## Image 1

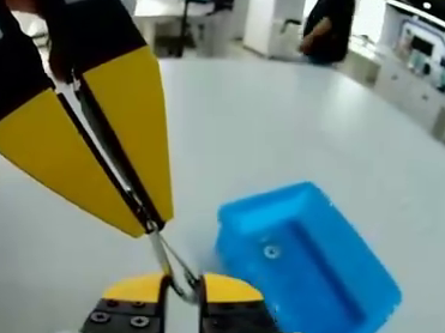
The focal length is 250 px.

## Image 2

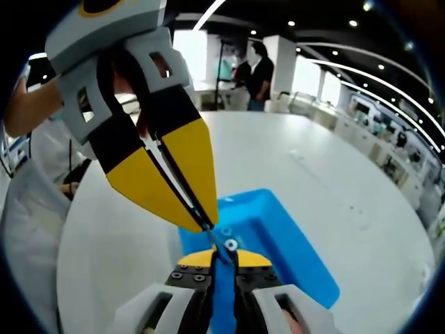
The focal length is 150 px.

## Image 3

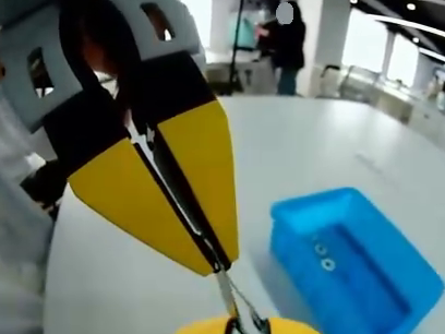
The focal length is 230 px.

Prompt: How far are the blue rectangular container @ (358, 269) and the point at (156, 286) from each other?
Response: 8.7 in

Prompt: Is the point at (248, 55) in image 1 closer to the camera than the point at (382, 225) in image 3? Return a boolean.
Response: false

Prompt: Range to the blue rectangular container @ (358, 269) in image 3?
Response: 8.3 in

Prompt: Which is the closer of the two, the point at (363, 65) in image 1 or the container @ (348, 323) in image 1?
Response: the container @ (348, 323) in image 1

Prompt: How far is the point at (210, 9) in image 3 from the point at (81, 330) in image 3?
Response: 146.6 in

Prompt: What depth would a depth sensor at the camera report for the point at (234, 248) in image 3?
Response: 3.0 in

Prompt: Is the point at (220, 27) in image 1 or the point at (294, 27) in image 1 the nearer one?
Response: the point at (220, 27) in image 1

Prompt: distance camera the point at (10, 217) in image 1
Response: 8.4 in

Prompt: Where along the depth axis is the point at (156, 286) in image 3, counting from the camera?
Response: 7.9 in

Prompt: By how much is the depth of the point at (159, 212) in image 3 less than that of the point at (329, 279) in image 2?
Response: 1.1 in

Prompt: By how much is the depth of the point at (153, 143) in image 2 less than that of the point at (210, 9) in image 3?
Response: 98.2 in

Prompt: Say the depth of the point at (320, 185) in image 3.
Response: 13.9 in

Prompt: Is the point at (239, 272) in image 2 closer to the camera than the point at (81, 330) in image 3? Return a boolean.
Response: true

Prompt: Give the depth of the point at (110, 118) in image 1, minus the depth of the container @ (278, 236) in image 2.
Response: -4.2 in

